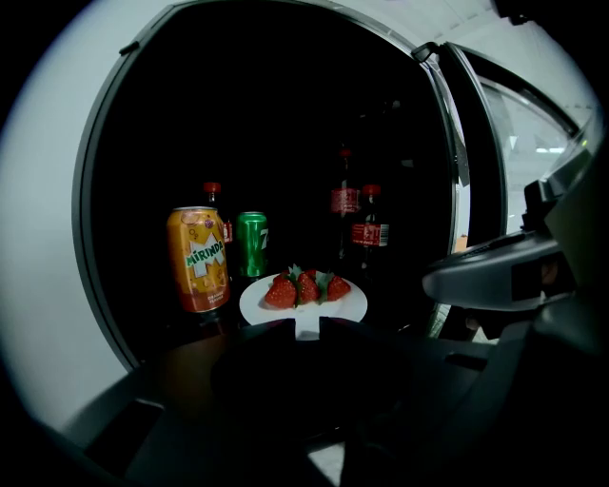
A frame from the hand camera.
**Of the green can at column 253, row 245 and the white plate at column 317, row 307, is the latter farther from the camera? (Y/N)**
N.

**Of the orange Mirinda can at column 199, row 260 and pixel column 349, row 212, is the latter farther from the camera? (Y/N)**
Y.

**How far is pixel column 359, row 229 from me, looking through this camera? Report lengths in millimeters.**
Its depth is about 192 mm.

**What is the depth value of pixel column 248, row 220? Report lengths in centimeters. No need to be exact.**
I'd say 21 cm.

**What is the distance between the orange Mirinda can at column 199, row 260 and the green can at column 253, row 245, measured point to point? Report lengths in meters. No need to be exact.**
About 0.10 m.

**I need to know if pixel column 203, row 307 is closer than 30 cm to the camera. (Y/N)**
Y.

